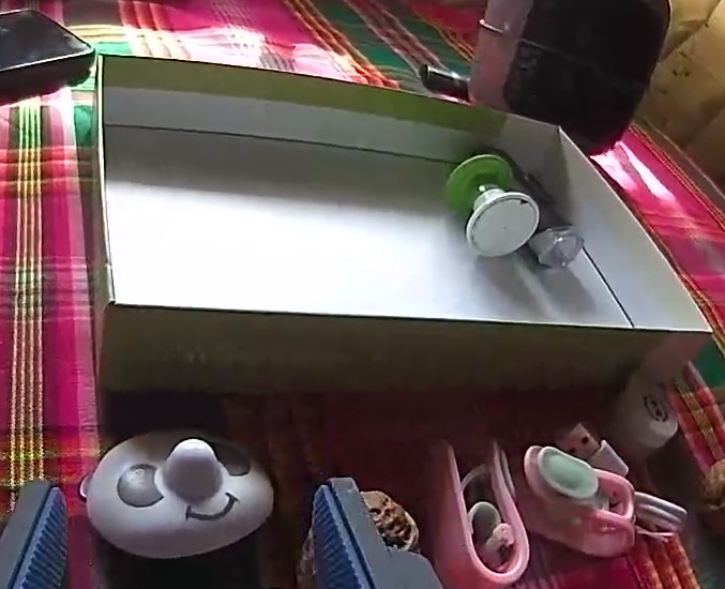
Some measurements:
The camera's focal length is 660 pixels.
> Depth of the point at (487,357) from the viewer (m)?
The point at (487,357) sits about 0.21 m away.
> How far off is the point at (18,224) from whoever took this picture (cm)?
Depth: 21 cm.
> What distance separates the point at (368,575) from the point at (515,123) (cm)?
Best guess: 29 cm.
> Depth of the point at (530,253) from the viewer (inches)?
I'd estimate 12 in.
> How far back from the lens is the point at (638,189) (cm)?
Roughly 43 cm.
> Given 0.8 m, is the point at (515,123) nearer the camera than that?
yes
